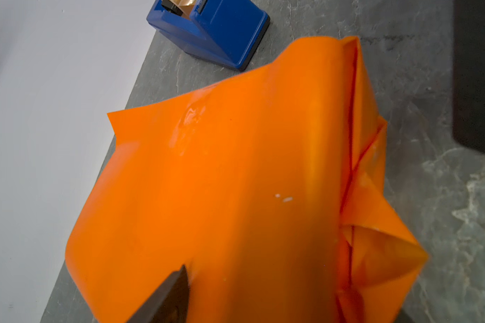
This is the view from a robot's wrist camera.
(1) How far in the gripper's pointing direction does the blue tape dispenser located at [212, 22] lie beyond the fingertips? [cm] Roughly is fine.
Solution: The axial distance from the jaws to the blue tape dispenser located at [212, 22] is 18 centimeters.
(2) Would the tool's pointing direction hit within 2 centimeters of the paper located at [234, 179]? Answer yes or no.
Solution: No.
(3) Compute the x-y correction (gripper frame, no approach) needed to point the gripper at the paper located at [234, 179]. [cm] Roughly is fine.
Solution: Aligning the claw with the paper located at [234, 179] in the gripper frame takes 1 centimeter to the left and 3 centimeters up.
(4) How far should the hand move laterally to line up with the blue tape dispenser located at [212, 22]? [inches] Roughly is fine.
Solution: The left/right gap between the gripper fingers and the blue tape dispenser located at [212, 22] measures 2 inches to the left.
